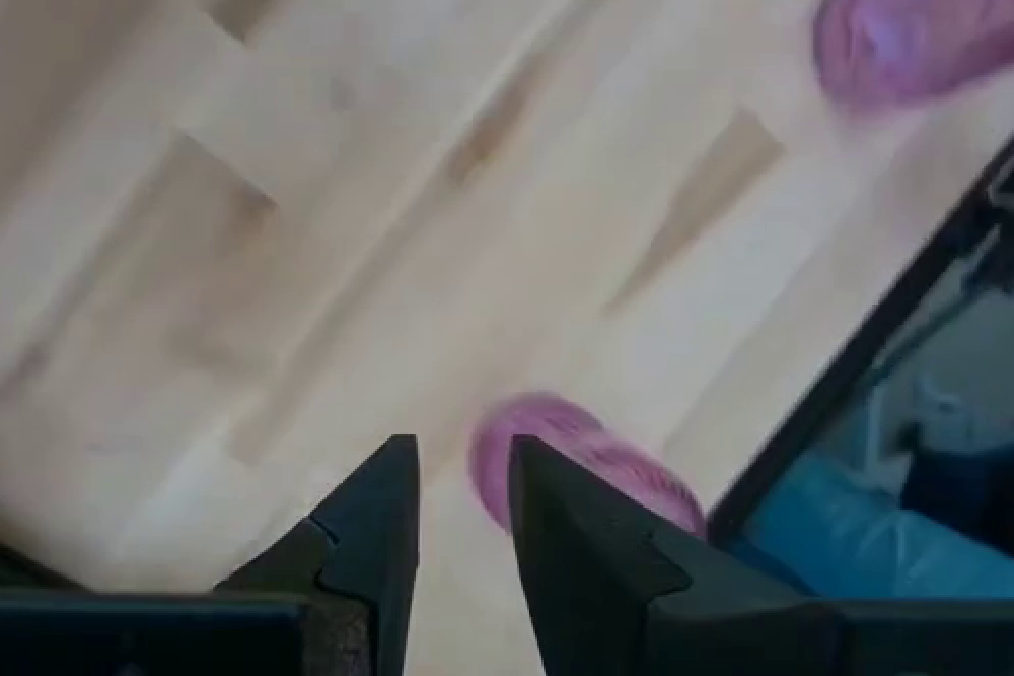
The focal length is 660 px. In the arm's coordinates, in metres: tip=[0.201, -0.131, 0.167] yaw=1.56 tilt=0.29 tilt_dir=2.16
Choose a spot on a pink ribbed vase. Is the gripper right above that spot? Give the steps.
Pink ribbed vase: pixel (536, 415)
Where the gripper would land: (334, 320)
Offset right in the image ≈ 0.096 m
Offset up in the image ≈ -0.049 m
Image right, in the arm's axes = (cos(yaw), sin(yaw)) = (cos(1.56), sin(1.56)) = (0.011, 1.000)
Image up, in the arm's axes = (-sin(yaw), cos(yaw)) = (-1.000, 0.011)
Move = offset right * image right + offset up * image up = 0.096 * (0.011, 1.000) + (-0.049) * (-1.000, 0.011) = (0.050, 0.095) m
Goal = tip + move = (0.201, -0.131) + (0.050, 0.095) = (0.251, -0.036) m
Distance to move = sqrt(0.050^2 + 0.095^2) = 0.107 m
Lined up (within 0.02 m)? 0.107 >= 0.02, so no
